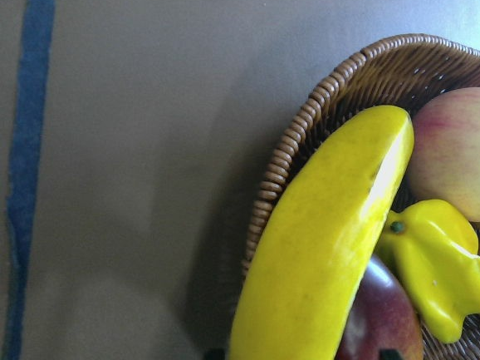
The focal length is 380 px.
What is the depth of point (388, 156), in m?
0.162
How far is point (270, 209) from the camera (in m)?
0.156
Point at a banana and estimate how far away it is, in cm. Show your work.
Pixel: (324, 229)
Endpoints: (269, 216), (370, 255)
Apparent span = sqrt((370 - 269)**2 + (255 - 216)**2) = 108 px
True span ~ 4.0 cm
Depth = focal length * true span / apparent span = 380 * 4.0 / 108 = 14.1 cm
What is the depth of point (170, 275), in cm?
18.2
